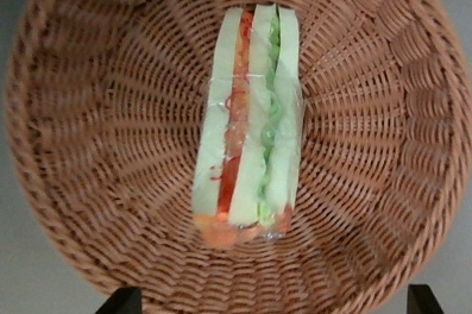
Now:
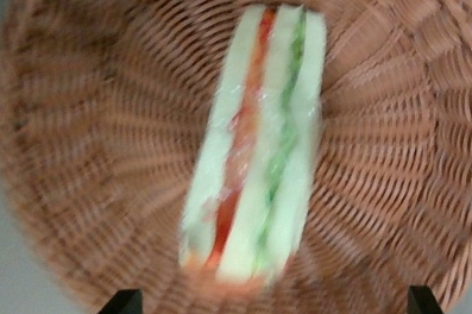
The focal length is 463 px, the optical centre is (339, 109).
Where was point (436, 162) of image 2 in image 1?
[409, 128]
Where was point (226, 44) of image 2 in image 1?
[211, 45]
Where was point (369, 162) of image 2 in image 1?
[349, 135]
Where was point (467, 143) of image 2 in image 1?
[431, 105]
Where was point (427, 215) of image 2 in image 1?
[406, 177]
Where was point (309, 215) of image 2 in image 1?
[301, 189]
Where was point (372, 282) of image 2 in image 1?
[365, 242]
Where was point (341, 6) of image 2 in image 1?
[309, 1]
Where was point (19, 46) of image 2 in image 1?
[27, 66]
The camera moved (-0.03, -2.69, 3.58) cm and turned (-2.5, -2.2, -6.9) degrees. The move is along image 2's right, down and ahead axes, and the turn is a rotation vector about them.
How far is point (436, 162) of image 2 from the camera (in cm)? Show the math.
Match in image 1: (409, 128)
Lens distortion: small
Without the rotation = (409, 128) rotated by (2.5, 2.2, 6.9) degrees = (426, 117)
Disparity in y = 117 − 162 = -45 px
Pixels from centre = 117 − 109 = 8 px
Depth = (focal length × move down − pixels from centre × move ahead) / disparity = (463 × (-2.69) − 8 × 3.58) / (-45) = (-1245.47 − 28.64) / (-45) = -1274.11 / (-45) = 28.3 cm
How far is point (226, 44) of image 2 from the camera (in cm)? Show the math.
Match in image 1: (211, 45)
Lens distortion: small
Without the rotation = (211, 45) rotated by (2.5, 2.2, 6.9) degrees = (239, 11)
Disparity in y = 11 − 44 = -33 px
Pixels from centre = 11 − 109 = -98 px
Depth = (focal length × move down − pixels from centre × move ahead) / disparity = (463 × (-2.69) − (-98) × 3.58) / (-33) = (-1245.47 − (-350.84)) / (-33) = -894.63 / (-33) = 27.1 cm
